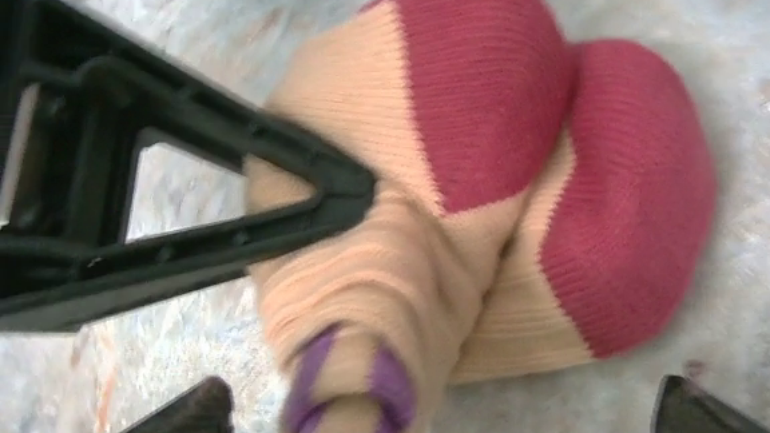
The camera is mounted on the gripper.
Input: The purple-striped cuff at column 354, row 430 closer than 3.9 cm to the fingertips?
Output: yes
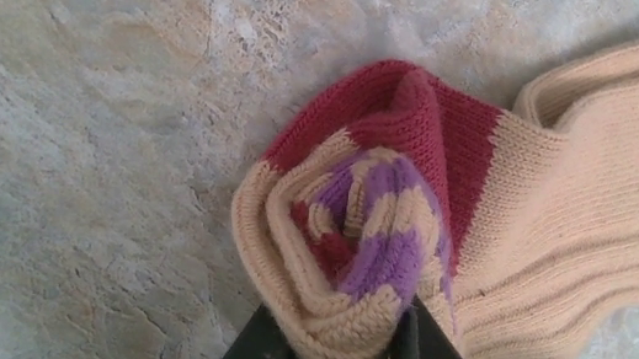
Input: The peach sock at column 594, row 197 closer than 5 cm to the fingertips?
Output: no
